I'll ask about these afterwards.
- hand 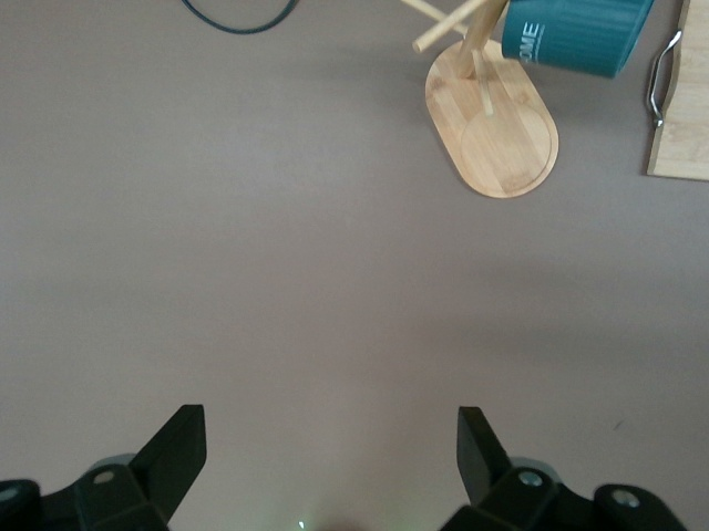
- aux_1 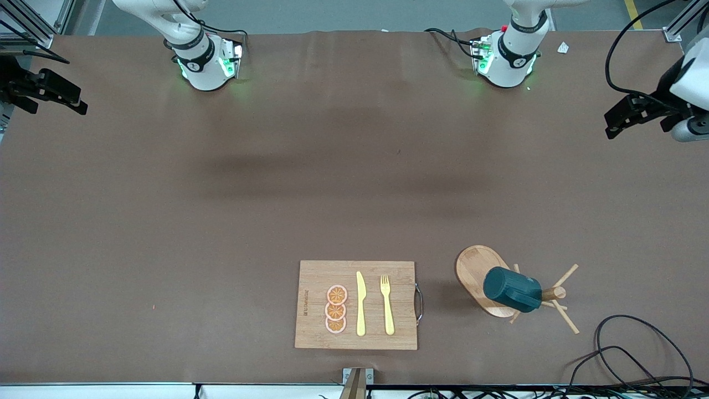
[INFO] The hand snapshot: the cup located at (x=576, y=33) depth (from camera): 33.9 centimetres
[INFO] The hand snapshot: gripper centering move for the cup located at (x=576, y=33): right 18.4 centimetres / up 23.5 centimetres
